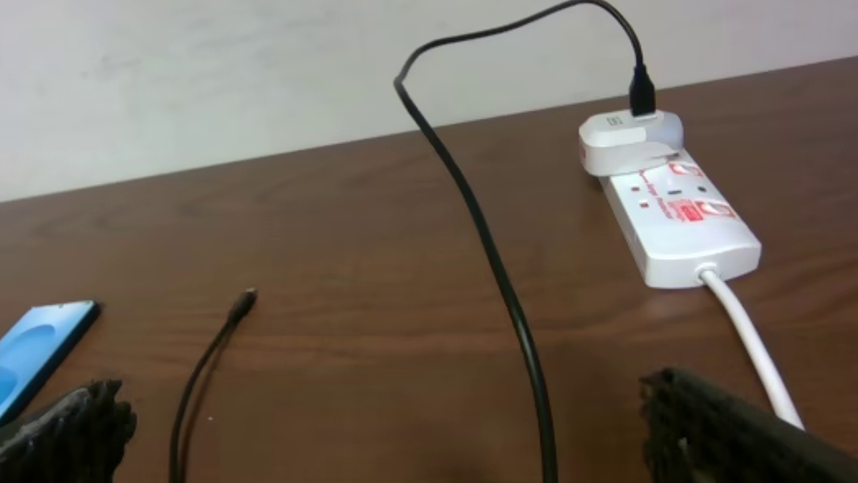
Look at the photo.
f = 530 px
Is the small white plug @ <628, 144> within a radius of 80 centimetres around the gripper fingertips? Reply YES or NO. YES
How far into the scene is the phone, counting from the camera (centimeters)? It's 38.1 centimetres away.
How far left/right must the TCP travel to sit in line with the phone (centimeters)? About 27.0 centimetres left.
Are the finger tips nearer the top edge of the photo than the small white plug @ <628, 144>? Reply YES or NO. NO.
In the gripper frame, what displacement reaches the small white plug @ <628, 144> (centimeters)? Move the gripper 18.3 centimetres right, 2.9 centimetres down and 30.1 centimetres forward.
